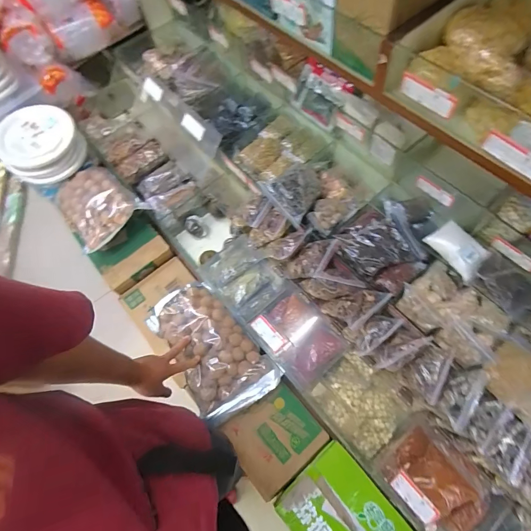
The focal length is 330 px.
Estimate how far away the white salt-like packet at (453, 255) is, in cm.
71.4
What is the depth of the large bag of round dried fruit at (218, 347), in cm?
80.4
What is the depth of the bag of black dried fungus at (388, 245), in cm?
76.4
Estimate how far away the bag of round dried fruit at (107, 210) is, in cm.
99.3
